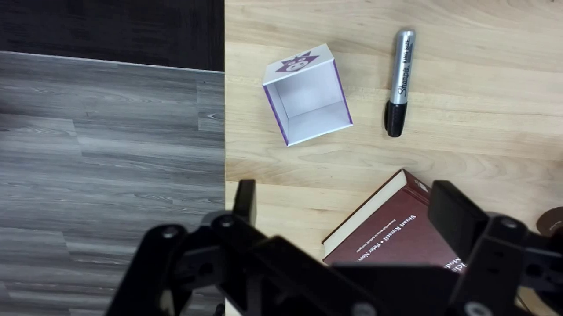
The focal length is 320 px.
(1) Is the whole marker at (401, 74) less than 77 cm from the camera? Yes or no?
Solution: Yes
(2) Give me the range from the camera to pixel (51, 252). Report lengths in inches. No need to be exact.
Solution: Roughly 75 in
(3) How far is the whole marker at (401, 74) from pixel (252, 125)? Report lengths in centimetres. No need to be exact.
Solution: Roughly 21 cm
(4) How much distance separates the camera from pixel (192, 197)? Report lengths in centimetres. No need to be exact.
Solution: Roughly 166 cm
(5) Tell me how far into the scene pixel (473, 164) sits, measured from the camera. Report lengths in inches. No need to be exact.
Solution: Roughly 19 in
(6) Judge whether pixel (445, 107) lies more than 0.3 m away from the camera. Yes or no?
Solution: Yes
